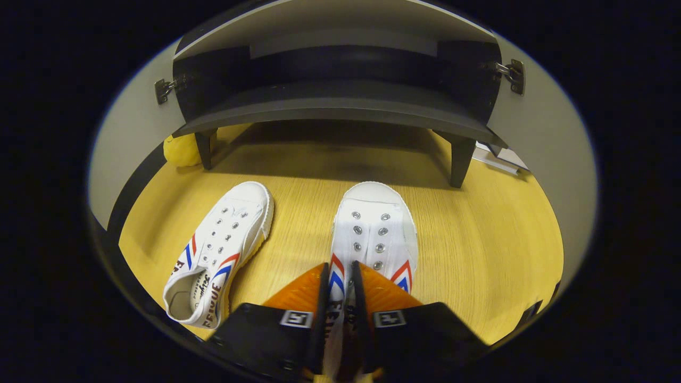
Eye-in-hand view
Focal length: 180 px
Pixel column 413, row 247 appears at a camera distance of 5.4 inches.
The shoe cabinet at column 340, row 106 appears at a camera distance of 5.6 inches.
The wooden floor at column 478, row 223 appears at a camera distance of 7.4 inches.
